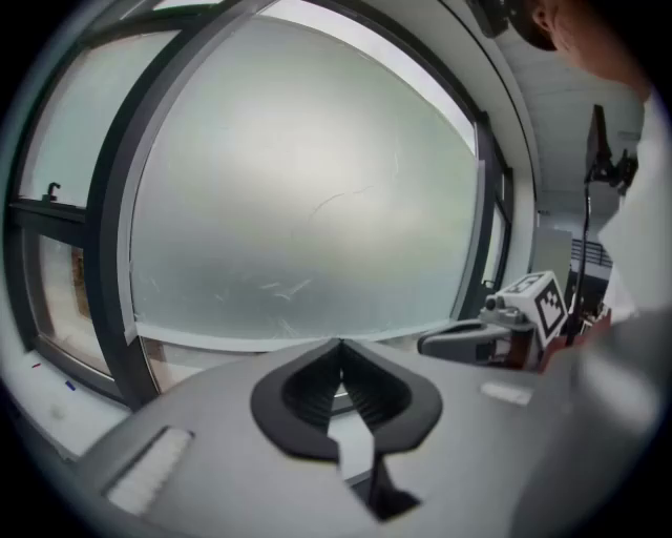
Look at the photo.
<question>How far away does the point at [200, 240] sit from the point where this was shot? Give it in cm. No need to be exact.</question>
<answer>36</answer>
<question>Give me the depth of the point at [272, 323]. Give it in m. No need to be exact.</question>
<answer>0.49</answer>
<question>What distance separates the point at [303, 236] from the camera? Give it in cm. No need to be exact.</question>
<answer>48</answer>
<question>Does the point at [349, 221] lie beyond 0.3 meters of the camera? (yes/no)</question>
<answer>yes</answer>
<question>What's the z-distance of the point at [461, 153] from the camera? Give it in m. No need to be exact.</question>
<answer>0.75</answer>
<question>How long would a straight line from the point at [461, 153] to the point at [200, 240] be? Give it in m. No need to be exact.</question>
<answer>1.40</answer>
